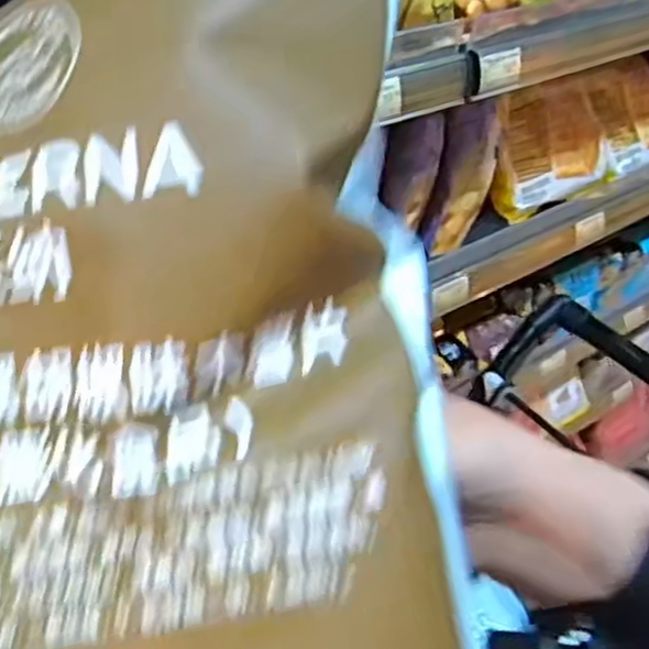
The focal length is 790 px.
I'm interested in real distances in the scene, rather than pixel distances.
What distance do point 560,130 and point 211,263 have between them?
3.698ft

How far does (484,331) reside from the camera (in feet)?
3.96

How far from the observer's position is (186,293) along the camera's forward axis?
13.1 centimetres

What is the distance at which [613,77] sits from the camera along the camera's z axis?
126.7 cm

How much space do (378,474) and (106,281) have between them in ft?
0.18

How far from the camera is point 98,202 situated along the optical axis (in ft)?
0.42

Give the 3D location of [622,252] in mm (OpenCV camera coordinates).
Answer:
(470, -124, 1402)

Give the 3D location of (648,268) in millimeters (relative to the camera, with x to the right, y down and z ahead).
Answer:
(537, -102, 1479)

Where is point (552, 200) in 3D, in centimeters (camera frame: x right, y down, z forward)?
(29.4, -17.0, 112.5)

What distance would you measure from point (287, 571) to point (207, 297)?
4.6cm

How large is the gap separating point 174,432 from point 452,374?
0.99 m

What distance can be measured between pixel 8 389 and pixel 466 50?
2.346 ft

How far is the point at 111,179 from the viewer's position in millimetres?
130

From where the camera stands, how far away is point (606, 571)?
11.92 inches

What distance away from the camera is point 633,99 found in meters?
1.26

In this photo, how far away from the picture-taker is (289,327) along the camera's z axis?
0.15m

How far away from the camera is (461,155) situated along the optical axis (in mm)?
940

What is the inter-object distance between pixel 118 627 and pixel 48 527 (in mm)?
22
